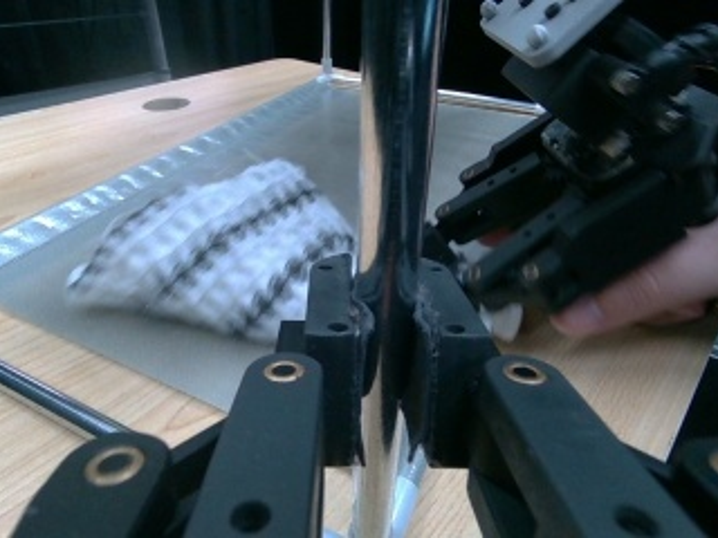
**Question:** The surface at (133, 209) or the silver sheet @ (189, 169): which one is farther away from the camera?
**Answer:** silver sheet @ (189, 169)

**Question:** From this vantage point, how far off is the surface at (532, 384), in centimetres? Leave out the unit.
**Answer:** 7.0

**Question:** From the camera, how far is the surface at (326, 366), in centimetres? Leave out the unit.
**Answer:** 7.9

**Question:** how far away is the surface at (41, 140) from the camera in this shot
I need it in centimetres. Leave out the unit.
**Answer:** 42.6

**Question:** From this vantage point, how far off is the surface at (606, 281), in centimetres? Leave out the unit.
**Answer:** 17.5

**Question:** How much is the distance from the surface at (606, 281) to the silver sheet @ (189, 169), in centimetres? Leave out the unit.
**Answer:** 30.9

